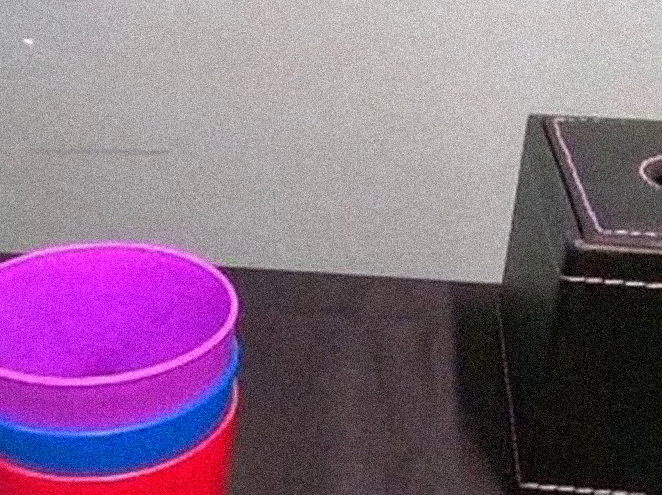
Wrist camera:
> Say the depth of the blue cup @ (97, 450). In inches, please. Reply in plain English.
That's 6.7 inches.
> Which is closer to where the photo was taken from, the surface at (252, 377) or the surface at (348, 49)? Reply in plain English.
Looks like the surface at (252, 377).
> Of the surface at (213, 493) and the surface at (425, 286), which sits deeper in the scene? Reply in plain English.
The surface at (425, 286) is deeper.
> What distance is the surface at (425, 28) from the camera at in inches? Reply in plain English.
Roughly 27.1 inches from the viewpoint.
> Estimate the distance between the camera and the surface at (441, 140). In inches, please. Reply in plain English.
Around 28.4 inches.
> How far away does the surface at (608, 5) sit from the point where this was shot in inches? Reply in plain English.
It's 26.7 inches away.
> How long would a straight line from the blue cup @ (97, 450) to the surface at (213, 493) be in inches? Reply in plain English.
My estimate is 1.5 inches.
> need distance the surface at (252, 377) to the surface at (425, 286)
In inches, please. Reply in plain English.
Somewhere around 4.6 inches.
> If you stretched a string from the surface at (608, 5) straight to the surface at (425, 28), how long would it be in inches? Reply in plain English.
Roughly 5.0 inches.
